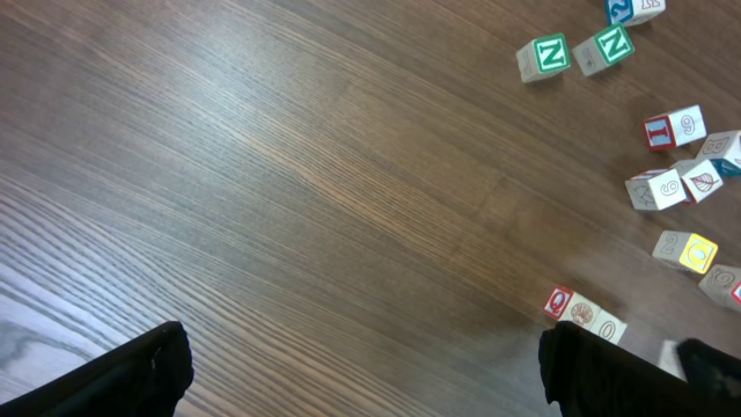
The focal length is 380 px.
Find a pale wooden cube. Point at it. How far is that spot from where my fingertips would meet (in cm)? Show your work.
Where the fingertips would meet: pixel (366, 342), depth ~ 9.5 cm
Pale wooden cube: pixel (654, 187), depth ~ 33.3 cm
Forward = object depth - fingertip depth = 33.3 - 9.5 = 23.8 cm
Right of the fingertips ~ 25.5 cm
Down from the fingertips ~ -5.3 cm
Straight-line distance = sqrt(forward**2 + right**2 + down**2) = sqrt(23.8**2 + 25.5**2 + (-5.3)**2) = 35.3 cm
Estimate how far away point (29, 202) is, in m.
0.32
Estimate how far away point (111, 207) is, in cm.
32.3
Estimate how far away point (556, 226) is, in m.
0.36
